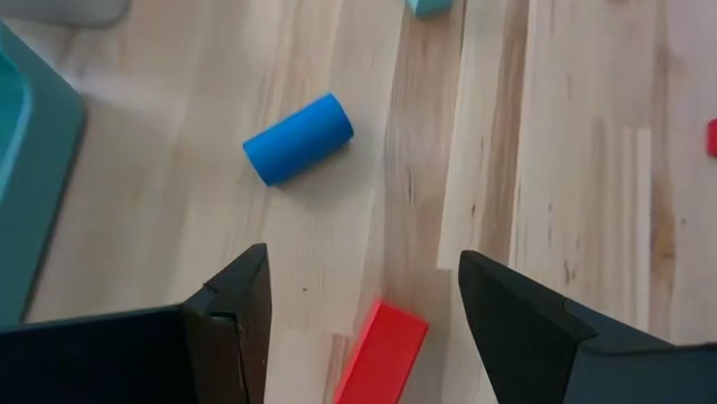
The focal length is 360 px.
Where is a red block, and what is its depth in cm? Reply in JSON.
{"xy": [380, 354], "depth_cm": 18.9}
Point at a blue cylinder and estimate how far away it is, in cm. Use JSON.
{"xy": [297, 137], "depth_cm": 20.6}
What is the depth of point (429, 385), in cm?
21.3
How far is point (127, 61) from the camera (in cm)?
24.4
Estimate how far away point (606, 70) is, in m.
0.247
